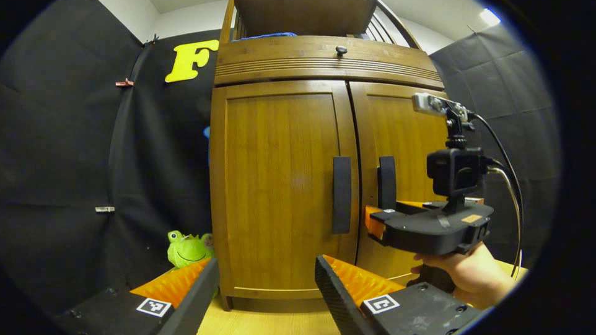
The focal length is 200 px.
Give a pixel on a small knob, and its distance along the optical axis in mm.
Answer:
(341, 51), 376 mm

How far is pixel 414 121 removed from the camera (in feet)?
1.267

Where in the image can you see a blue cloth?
(264, 36)

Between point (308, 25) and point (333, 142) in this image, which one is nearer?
point (333, 142)

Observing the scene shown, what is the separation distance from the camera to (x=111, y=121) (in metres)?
0.615

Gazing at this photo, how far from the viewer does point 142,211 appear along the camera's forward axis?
710 millimetres

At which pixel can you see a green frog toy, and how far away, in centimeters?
(186, 247), 43.2 centimeters

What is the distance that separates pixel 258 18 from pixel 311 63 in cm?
57.9

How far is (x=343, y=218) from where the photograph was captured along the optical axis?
0.334 meters

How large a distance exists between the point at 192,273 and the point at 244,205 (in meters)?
0.263

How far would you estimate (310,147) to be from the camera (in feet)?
1.243

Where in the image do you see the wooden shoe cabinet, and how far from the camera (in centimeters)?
(279, 189), 37.1 centimeters

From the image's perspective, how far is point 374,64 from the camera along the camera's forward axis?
398mm

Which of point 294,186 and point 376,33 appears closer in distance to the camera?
point 294,186

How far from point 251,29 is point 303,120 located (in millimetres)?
752

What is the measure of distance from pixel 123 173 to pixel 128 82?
1.865 ft

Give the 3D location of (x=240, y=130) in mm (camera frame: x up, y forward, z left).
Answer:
(84, 371, 111)

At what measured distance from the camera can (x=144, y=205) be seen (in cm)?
71.8

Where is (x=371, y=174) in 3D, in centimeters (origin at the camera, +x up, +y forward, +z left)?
(-1.6, 37.2, -14.6)

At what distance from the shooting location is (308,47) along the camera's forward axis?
0.397 metres
